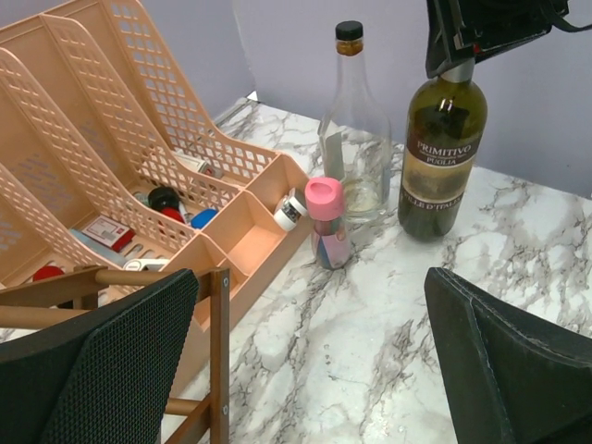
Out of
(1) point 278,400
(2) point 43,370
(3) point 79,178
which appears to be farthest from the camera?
(3) point 79,178

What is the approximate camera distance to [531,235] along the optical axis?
496 millimetres

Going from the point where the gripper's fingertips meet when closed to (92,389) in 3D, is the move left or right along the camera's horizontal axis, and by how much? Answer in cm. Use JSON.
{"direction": "left", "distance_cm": 4.8}

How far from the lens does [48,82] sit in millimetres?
530

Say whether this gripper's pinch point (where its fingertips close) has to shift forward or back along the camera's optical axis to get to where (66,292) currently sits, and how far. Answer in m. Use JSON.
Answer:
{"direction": "forward", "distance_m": 0.170}

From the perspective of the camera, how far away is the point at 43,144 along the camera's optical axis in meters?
0.546

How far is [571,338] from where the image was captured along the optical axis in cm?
7.8

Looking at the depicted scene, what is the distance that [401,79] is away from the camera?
25.36 inches

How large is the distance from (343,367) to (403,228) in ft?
0.614

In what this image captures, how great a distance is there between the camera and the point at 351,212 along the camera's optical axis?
53.9 cm

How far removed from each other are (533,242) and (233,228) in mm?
384

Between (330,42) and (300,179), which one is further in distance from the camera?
(330,42)

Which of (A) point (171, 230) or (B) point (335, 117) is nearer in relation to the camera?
(B) point (335, 117)

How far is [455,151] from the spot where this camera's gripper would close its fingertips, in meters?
0.278

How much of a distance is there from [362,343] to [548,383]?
1.263 ft

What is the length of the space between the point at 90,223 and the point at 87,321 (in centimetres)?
58.6

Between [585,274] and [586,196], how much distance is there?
19.1 centimetres

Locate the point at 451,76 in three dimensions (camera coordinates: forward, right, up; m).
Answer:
(0.333, 0.134, 0.125)

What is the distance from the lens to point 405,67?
627 millimetres

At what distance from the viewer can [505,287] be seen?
17.79 inches

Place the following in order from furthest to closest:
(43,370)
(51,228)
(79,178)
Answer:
(79,178), (51,228), (43,370)

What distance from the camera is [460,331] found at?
0.360ft

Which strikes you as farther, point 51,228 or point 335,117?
point 51,228

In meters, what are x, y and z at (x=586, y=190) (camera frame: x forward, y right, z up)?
(0.568, 0.441, 0.049)

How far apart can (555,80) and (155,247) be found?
58.9 centimetres

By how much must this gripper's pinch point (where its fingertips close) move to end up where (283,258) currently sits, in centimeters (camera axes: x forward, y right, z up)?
(37.0, -2.0, -2.7)

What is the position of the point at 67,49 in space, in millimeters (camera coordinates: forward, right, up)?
(519, -282, 214)
